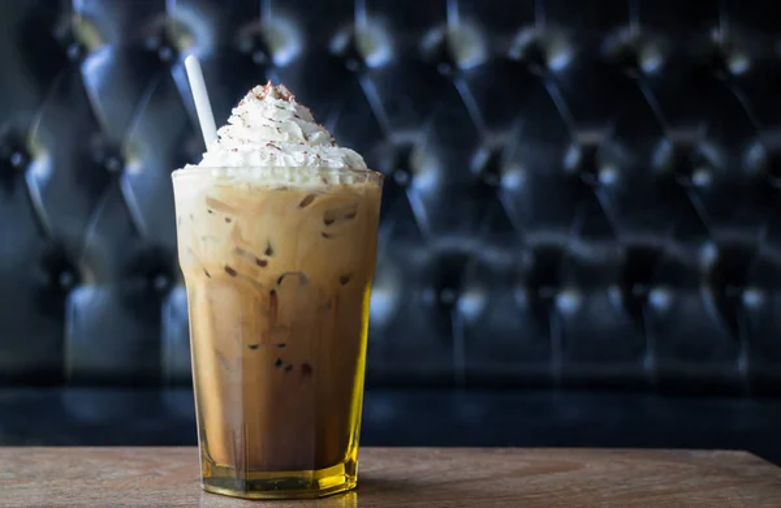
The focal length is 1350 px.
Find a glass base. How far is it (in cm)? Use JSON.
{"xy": [280, 482], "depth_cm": 57.4}
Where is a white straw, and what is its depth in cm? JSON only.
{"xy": [201, 99], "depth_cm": 62.1}
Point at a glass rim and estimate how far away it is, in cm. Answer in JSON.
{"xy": [275, 168], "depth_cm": 56.9}
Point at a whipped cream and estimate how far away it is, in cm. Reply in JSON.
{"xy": [276, 136], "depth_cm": 59.9}
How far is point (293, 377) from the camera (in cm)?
57.8
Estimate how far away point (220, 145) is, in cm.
60.0
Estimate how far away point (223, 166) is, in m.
0.580
